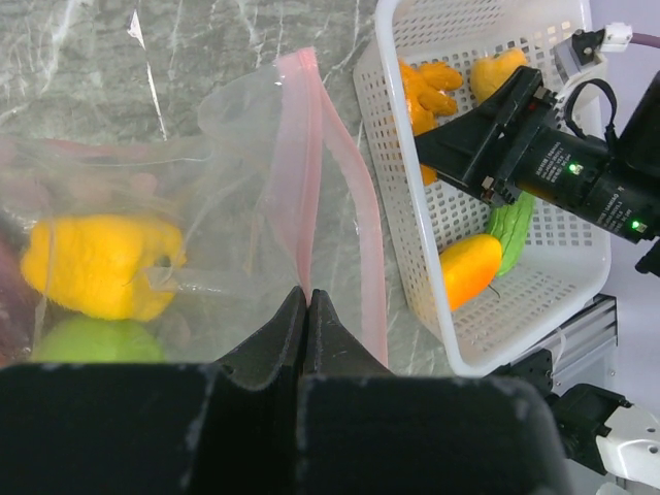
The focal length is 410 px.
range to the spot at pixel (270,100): 35.0 centimetres.
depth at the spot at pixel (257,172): 34.5 centimetres.
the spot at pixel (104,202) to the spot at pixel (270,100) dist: 15.9 centimetres.
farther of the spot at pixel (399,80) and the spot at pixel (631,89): The spot at pixel (631,89).
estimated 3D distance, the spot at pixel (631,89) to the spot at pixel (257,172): 58.3 centimetres.
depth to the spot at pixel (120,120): 30.7 centimetres.
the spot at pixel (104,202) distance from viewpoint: 30.0 centimetres.
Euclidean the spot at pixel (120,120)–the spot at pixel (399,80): 21.4 centimetres.
